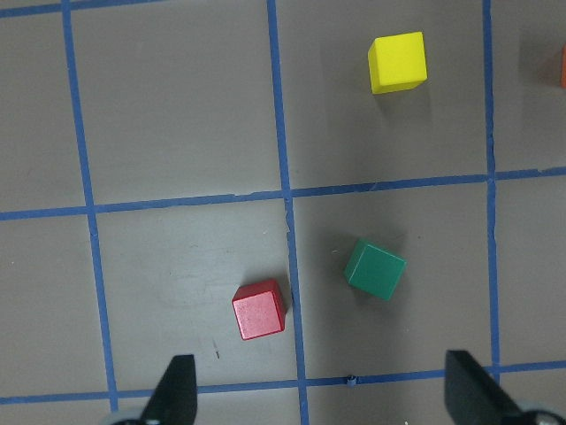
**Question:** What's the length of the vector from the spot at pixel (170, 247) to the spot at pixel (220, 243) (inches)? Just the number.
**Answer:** 2.4

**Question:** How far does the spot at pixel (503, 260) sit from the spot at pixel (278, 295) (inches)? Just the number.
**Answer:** 10.8

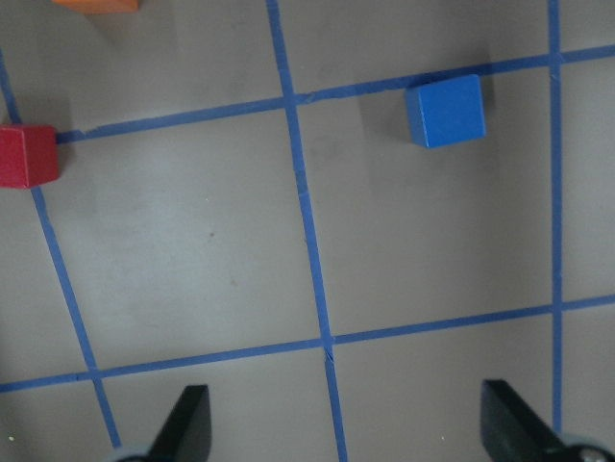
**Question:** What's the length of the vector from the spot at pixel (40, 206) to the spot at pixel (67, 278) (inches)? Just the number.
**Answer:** 2.9

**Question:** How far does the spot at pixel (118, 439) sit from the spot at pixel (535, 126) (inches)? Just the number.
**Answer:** 21.1

